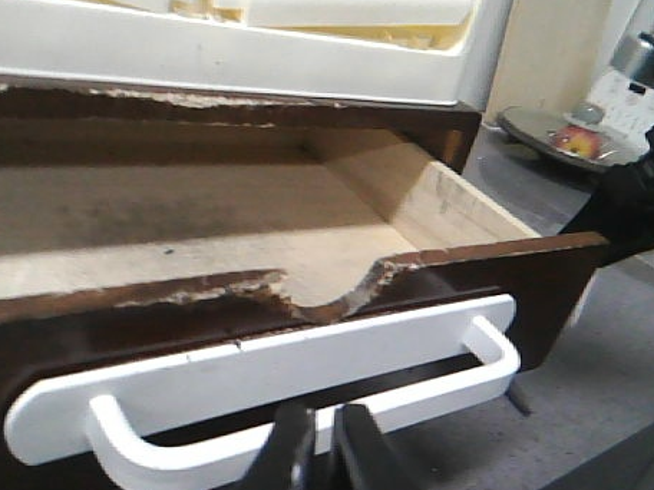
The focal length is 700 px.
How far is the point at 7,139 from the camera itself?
36.8 cm

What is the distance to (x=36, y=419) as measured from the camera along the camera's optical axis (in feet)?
0.608

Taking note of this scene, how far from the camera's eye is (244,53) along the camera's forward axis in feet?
0.954

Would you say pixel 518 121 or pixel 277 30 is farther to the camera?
pixel 518 121

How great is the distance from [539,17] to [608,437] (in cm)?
71.3

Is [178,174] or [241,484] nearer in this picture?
[241,484]

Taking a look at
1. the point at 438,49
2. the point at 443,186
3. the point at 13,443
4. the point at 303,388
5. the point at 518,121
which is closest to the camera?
the point at 13,443

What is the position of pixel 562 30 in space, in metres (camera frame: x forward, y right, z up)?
(1.090, 0.360, 0.327)

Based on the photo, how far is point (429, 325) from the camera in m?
0.269

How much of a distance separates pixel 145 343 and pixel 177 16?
0.133 m

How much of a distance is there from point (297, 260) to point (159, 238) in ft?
0.230

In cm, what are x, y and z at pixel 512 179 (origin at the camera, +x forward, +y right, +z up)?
(92.9, 24.3, 8.5)

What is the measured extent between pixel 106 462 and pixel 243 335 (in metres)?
0.055

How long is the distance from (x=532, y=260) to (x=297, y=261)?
121 mm

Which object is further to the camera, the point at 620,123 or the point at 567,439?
the point at 620,123

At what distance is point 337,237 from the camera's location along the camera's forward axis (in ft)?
1.297

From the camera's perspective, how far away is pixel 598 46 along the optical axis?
3.862ft

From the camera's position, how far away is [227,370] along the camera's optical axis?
0.218m

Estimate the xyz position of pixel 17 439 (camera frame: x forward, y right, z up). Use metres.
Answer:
(0.186, -0.081, -0.051)

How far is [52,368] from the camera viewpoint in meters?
0.185

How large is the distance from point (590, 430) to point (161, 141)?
1.185 feet

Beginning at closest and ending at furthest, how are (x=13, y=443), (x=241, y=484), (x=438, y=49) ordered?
(x=241, y=484)
(x=13, y=443)
(x=438, y=49)

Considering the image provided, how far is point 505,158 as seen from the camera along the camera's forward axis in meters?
1.000
